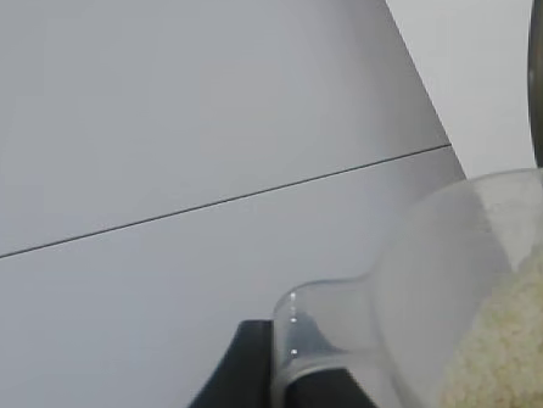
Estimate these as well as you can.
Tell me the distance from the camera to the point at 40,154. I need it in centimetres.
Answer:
49.3 cm.
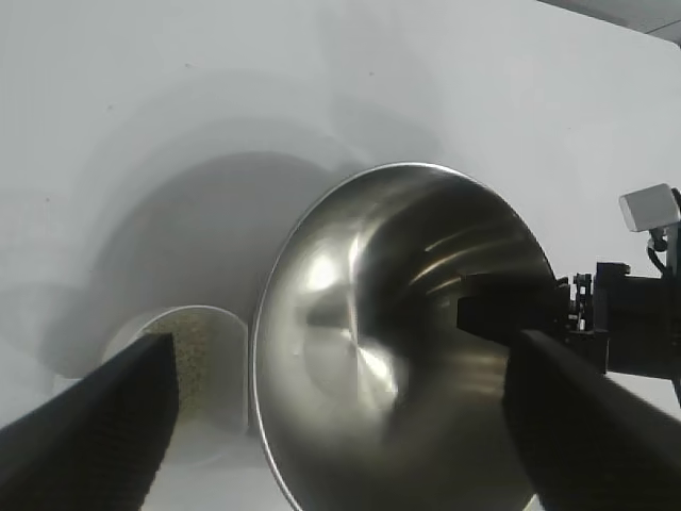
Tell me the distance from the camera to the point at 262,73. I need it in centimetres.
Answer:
39.4 cm.
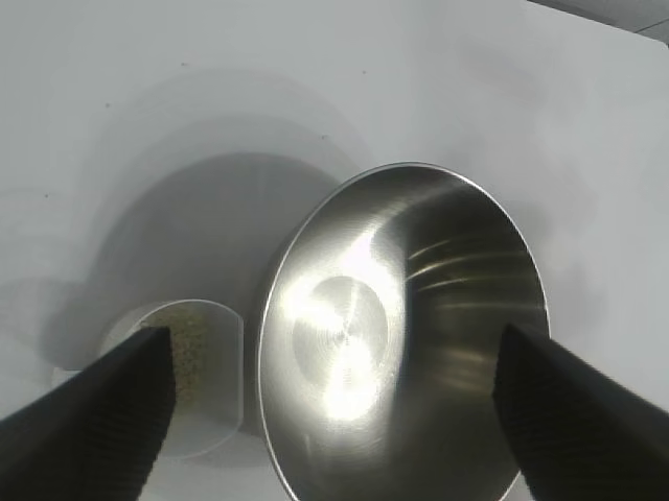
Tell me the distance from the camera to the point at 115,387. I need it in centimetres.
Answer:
9.4 cm.
